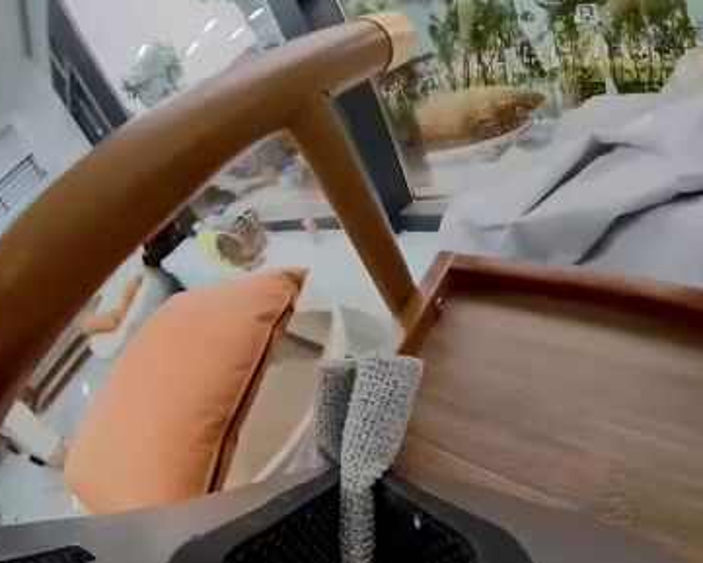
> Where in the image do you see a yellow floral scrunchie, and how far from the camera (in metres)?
The camera can't see the yellow floral scrunchie from here.
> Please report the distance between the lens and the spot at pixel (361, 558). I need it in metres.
The camera is 0.076 meters from the spot at pixel (361, 558).
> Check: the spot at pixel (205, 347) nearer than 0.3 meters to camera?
no
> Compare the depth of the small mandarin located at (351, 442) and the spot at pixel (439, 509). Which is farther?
This photo doesn't show any small mandarin.
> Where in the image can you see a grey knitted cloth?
(365, 413)
